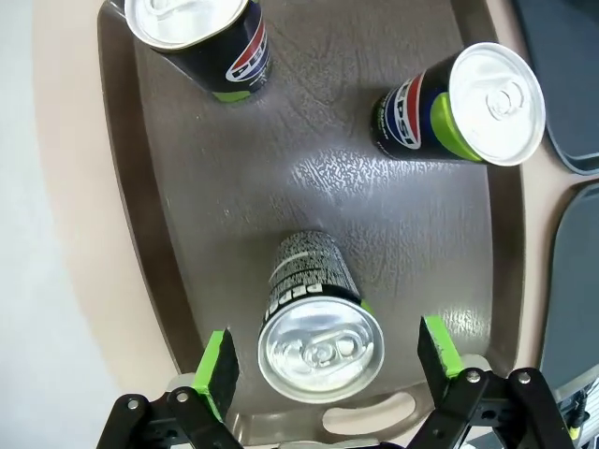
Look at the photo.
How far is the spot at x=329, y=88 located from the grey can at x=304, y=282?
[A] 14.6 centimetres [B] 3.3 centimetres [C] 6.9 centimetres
A
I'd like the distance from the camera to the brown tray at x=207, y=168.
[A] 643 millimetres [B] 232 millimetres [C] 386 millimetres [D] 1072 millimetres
B
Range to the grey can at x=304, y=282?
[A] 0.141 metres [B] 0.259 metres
A
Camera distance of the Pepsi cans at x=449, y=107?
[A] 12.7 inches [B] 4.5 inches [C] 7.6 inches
B
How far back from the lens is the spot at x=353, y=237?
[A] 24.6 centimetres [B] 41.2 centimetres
A
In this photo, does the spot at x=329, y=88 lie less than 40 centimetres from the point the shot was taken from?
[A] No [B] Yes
B
